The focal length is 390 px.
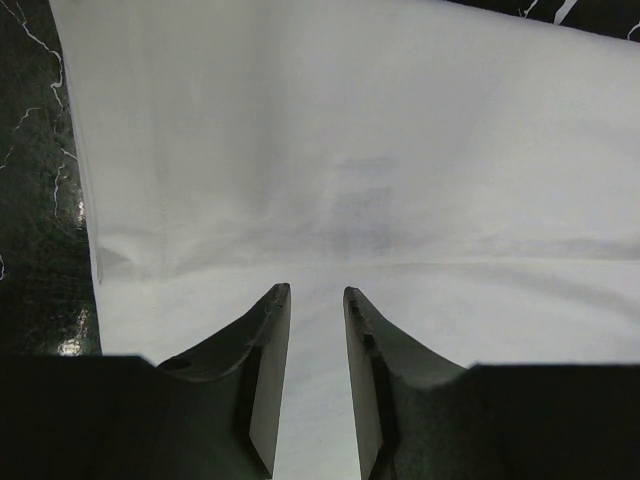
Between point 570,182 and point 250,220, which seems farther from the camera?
point 570,182

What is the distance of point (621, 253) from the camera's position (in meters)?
0.255

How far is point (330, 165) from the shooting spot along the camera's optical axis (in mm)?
175

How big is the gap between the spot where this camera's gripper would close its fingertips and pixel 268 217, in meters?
0.050

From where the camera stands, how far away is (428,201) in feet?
0.648

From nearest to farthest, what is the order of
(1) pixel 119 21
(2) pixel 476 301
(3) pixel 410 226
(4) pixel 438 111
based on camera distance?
(1) pixel 119 21 < (4) pixel 438 111 < (3) pixel 410 226 < (2) pixel 476 301

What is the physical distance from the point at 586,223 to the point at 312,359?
18.5 cm

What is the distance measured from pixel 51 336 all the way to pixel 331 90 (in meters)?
0.175

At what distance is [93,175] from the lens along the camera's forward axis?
153 mm

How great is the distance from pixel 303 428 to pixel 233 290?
133 millimetres

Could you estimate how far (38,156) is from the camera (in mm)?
145

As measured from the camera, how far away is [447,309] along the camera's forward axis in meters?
0.242

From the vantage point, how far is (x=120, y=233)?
0.168 m

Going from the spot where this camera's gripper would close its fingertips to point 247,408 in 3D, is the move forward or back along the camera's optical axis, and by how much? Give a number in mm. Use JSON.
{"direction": "back", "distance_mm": 85}

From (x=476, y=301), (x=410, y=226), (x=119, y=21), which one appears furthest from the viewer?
(x=476, y=301)

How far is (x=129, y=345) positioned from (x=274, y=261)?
0.288ft

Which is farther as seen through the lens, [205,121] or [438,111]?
[438,111]

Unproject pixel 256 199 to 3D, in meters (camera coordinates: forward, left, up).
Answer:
(0.175, 0.029, 0.020)

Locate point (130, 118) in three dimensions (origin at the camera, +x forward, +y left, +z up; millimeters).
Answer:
(147, 73, 48)

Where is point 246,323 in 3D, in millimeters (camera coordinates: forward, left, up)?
(102, 20, -21)

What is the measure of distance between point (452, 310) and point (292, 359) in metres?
0.104

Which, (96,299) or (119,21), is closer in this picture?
(119,21)

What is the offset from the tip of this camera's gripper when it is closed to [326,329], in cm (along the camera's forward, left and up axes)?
(7.7, -0.5, -3.1)

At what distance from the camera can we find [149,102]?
14.6 cm

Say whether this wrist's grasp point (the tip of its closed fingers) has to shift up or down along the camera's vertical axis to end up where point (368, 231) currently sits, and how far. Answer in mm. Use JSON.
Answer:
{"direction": "up", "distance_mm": 25}

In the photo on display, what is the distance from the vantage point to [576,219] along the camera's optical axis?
229 millimetres

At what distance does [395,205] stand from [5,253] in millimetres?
174
